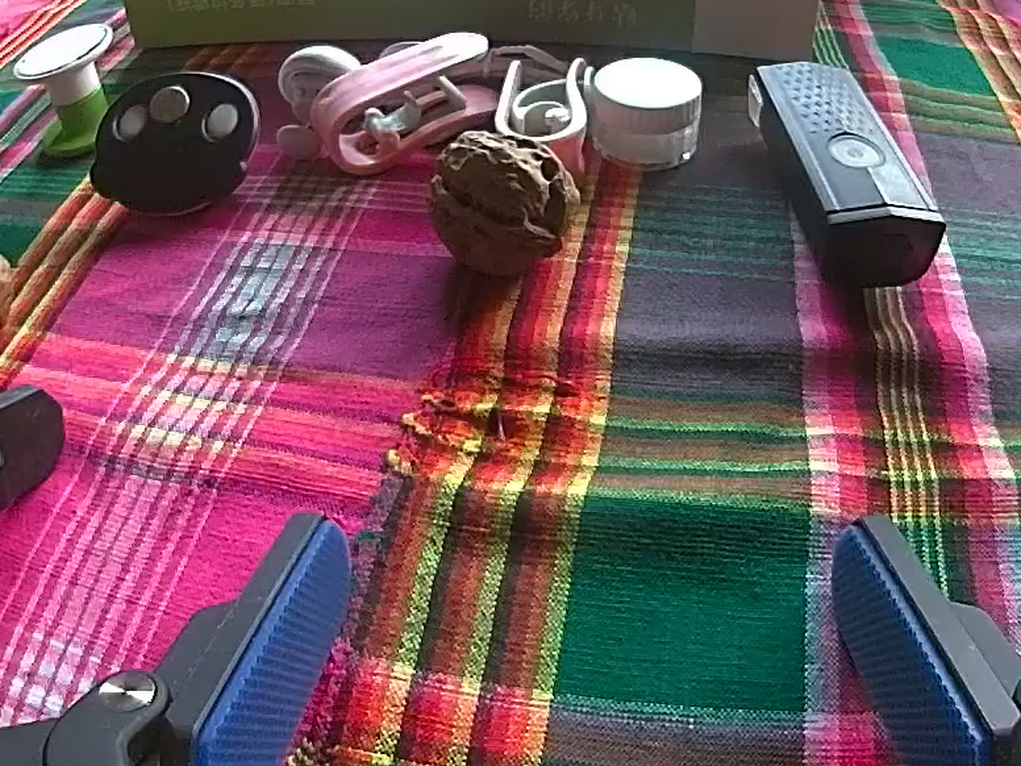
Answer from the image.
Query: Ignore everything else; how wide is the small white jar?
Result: 1.1 in.
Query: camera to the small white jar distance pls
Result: 7.3 in.
